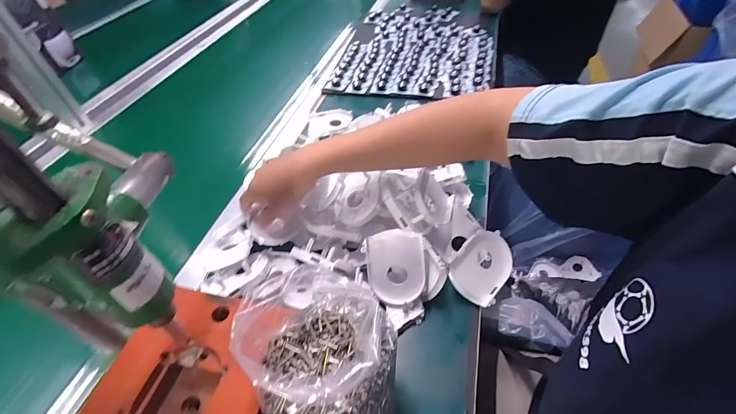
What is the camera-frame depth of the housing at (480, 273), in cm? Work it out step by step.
Edges: (499, 232), (459, 293)
True size across the view ≈ 8.8 cm
Size in pixels = √((499 - 459)² + (293 - 232)²) = 73 px
Focal length ≈ 350 px
Depth = focal length · true size / size in pixels = 350 · 8.8 / 73 = 42.2 cm
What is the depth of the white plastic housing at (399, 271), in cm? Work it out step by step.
Edges: (395, 228), (395, 305)
True size across the view ≈ 9.0 cm
Size in pixels = 305 - 228 = 77 px
Depth = focal length · true size / size in pixels = 350 · 9.0 / 77 = 40.9 cm
